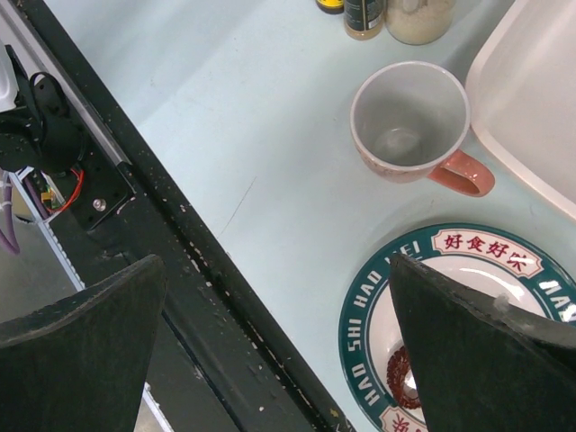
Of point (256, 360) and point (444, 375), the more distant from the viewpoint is point (256, 360).
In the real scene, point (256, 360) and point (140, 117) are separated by 29.7 cm, point to point.
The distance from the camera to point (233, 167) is 40.7 cm.
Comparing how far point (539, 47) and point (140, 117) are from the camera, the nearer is point (539, 47).
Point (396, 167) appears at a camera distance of 27.3 cm.
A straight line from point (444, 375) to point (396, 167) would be 18.9 cm long.
